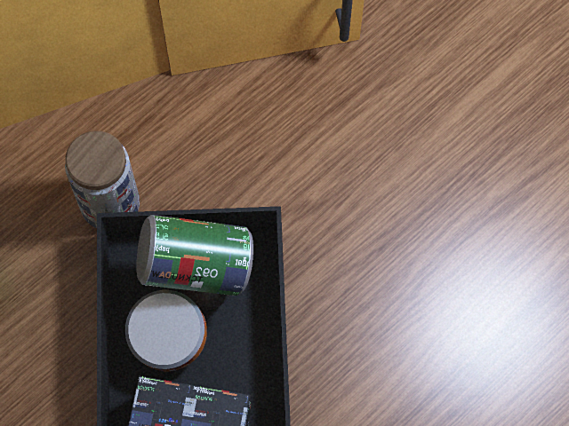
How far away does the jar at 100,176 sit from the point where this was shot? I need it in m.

Its depth is about 1.51 m.

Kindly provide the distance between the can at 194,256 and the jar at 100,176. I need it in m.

About 0.13 m apart.

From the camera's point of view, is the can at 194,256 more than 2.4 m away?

No

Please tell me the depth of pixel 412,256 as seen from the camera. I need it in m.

Pixel 412,256 sits about 1.64 m away.

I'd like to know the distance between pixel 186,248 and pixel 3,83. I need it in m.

0.29 m or so.

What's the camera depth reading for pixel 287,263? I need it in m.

Looks like 1.63 m.

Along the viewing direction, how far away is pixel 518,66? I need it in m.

Its depth is about 1.71 m.

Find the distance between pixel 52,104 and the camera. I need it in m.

Approximately 1.68 m.

